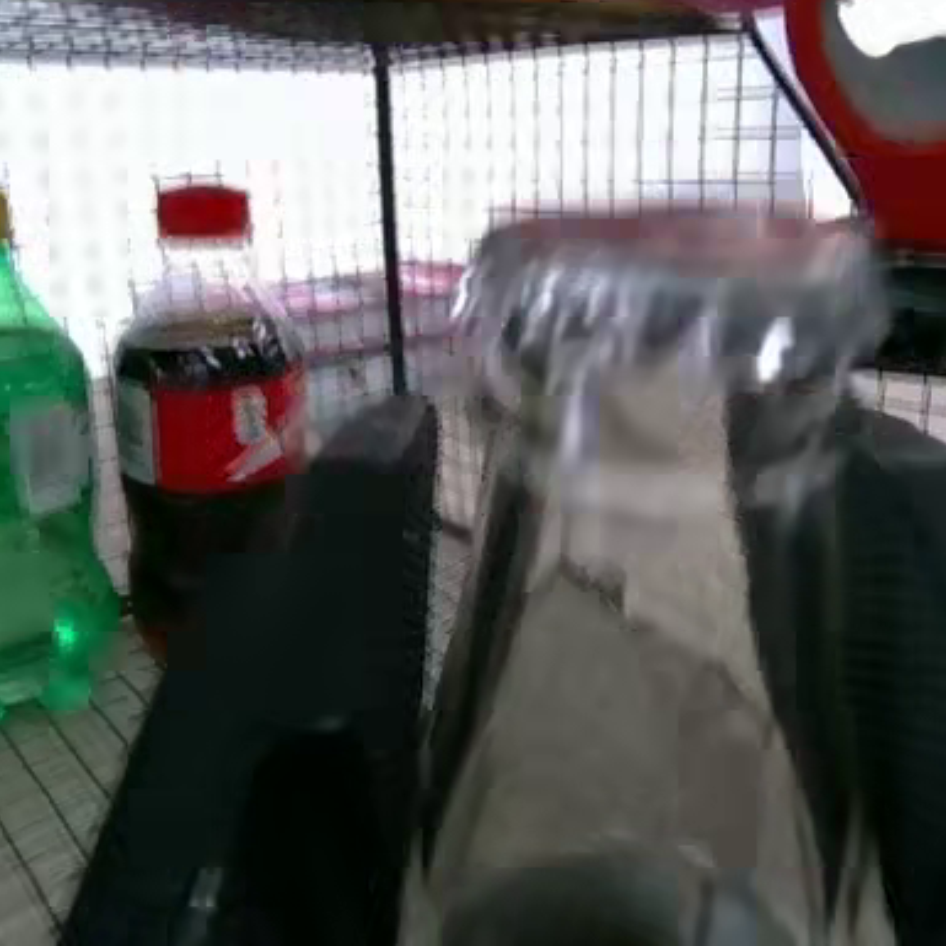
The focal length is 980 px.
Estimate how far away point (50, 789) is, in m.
0.265
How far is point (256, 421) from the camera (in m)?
0.325
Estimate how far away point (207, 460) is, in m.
0.322
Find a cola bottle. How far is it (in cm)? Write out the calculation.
Pixel: (212, 436)
Opposite edges: (116, 422), (303, 422)
Size in pixels = 303 - 116 = 187 px
Physical size ≈ 6.1 cm
Depth = focal length * physical size / size in pixels = 980 * 6.1 / 187 = 32.0 cm
